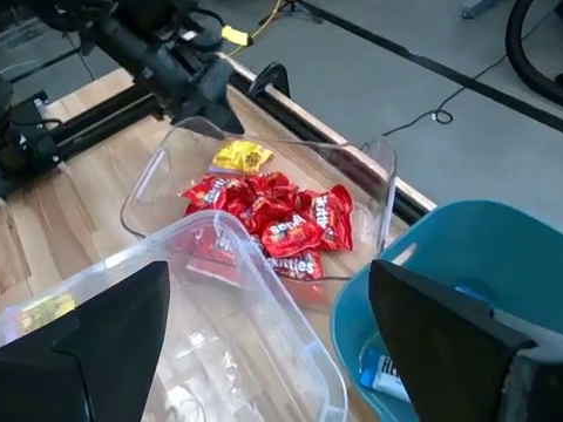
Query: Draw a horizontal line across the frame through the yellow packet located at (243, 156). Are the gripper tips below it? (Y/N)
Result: Y
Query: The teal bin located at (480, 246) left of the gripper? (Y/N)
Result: N
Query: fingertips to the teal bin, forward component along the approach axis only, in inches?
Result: 7.9
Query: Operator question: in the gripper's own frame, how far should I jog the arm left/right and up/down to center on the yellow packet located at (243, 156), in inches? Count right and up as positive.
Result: [-0.2, -2.3]
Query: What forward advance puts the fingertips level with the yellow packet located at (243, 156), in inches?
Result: 16.6
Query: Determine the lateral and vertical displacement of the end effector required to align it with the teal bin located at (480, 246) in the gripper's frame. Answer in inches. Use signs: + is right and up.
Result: [7.9, -3.5]
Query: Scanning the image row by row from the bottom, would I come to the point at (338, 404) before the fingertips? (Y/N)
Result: Y
